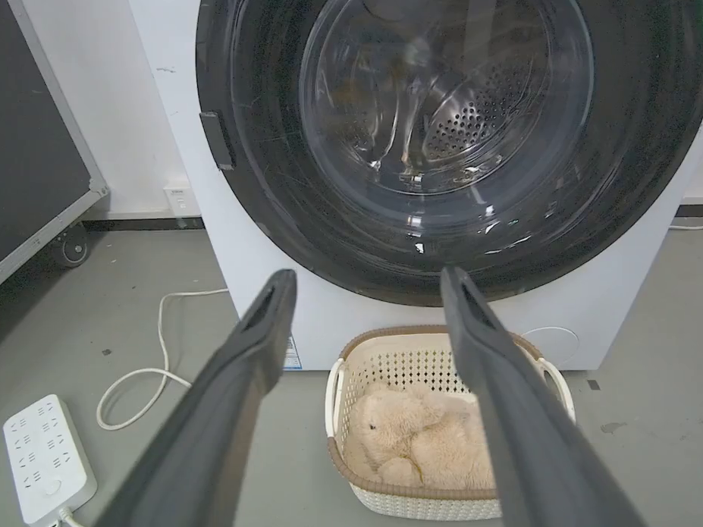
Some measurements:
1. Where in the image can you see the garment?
I can't spot any garment.
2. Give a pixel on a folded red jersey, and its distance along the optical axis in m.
This photo doesn't show any folded red jersey.
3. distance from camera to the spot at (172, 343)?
0.830 metres
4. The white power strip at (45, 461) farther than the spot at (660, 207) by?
0.197 metres
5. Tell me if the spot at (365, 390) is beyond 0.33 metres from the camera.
yes
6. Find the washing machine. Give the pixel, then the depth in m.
(252, 251), 0.524 metres
